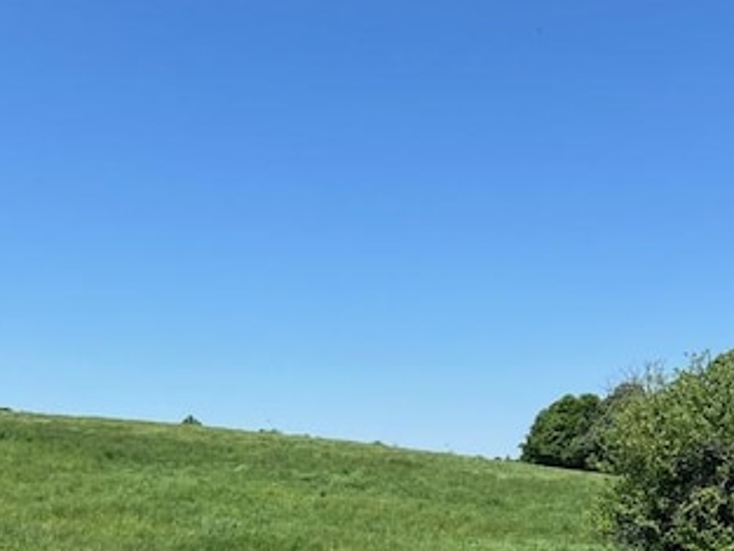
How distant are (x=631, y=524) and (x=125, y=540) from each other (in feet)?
38.3

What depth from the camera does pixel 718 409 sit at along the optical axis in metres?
21.1

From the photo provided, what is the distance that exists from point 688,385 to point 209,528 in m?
12.5

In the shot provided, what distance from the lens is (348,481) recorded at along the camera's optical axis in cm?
3729

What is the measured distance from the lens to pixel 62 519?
24659 mm

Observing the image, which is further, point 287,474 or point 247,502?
point 287,474

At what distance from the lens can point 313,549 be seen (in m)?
22.6

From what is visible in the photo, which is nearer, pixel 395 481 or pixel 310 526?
pixel 310 526

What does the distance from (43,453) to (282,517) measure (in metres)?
12.8

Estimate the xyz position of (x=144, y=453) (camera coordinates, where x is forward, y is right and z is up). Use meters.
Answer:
(39.40, -9.27, -7.46)

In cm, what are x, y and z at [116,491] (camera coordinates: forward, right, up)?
(3010, -800, -691)

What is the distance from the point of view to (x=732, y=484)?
68.5 ft

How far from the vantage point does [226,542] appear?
892 inches

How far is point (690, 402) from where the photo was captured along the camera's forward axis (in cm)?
2141

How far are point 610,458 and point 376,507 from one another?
34.6 feet

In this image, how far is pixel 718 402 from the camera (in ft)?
69.6

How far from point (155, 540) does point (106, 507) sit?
5.55m

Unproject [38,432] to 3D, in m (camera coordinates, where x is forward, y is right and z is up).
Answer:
(41.51, -14.36, -6.93)

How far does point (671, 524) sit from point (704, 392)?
3.12 metres

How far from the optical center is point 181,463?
38.2 m
